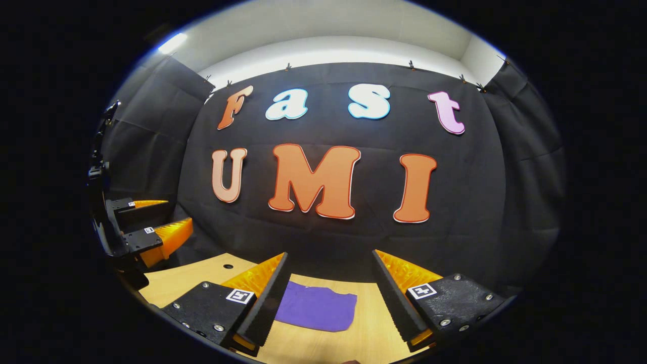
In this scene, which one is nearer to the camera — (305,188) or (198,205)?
(305,188)

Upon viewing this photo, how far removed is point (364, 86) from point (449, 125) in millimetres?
427

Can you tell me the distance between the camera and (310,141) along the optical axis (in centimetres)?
61.1

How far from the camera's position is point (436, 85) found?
509 mm

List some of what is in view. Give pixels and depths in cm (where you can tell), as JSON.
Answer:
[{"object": "black cloth wall", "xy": [328, 232], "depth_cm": 62.6}, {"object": "light wooden table", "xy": [374, 328]}]

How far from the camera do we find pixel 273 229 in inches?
26.61

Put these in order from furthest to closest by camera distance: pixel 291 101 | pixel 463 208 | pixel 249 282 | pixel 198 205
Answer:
1. pixel 198 205
2. pixel 291 101
3. pixel 463 208
4. pixel 249 282

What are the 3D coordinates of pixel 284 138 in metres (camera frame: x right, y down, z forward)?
(-0.169, -0.228, 0.636)

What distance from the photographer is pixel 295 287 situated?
1.840ft

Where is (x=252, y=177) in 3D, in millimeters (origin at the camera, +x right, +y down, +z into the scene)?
(-320, -46, 667)

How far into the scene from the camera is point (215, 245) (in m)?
0.780

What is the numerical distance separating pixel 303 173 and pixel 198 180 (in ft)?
2.277

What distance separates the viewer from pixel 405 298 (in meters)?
0.064

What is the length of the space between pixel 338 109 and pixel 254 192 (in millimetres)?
541

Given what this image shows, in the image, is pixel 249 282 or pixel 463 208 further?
pixel 463 208

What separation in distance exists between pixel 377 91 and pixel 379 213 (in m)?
0.588

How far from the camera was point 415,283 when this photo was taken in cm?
7.6

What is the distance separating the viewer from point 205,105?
2.472 ft
